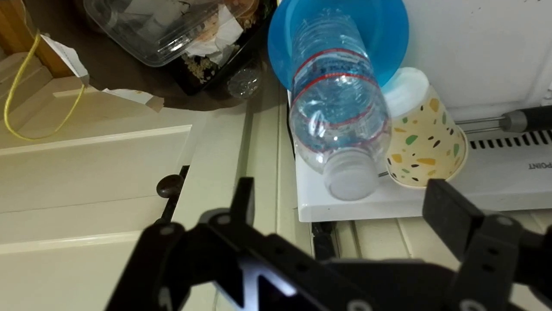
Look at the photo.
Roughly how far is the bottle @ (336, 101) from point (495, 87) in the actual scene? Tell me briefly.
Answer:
Estimated: 27.5 cm.
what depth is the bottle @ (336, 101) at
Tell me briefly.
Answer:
Close to 17.9 cm.
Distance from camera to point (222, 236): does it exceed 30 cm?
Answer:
no
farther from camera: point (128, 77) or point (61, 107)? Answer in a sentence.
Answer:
I'd go with point (61, 107).
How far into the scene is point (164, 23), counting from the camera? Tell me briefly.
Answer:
About 53.3 cm.
